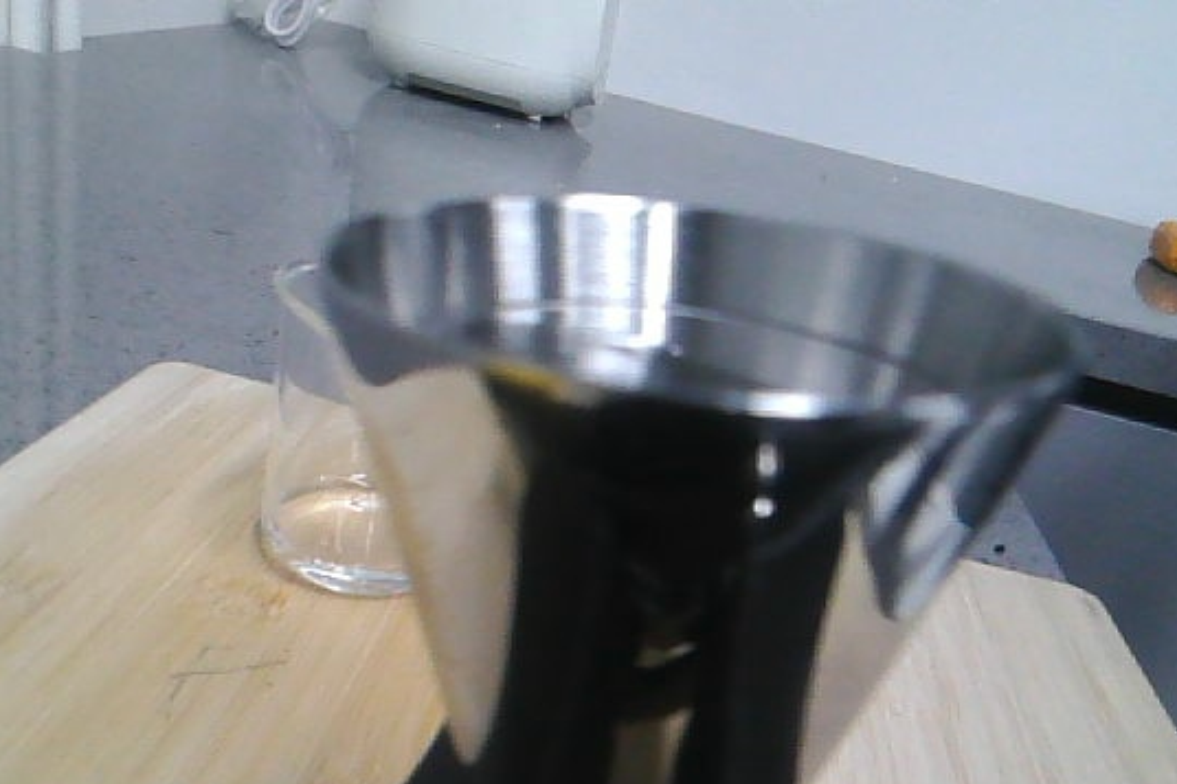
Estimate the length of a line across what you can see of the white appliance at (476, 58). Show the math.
Physical size ≈ 20.3 cm
Opposite edges: (378, 58), (607, 58)
Apparent size = 607 − 378 = 229 px
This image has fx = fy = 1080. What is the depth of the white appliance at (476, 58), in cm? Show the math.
Distance from the camera = focal length × physical size ÷ apparent size = 1080 × 20.3 ÷ 229 = 95.7 cm
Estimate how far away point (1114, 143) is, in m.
1.256
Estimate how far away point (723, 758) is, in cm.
7.4
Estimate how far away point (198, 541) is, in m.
0.238
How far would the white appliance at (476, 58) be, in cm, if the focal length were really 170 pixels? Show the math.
Distance from the camera = focal length × physical size ÷ apparent size = 170 × 20.3 ÷ 229 = 15.1 cm
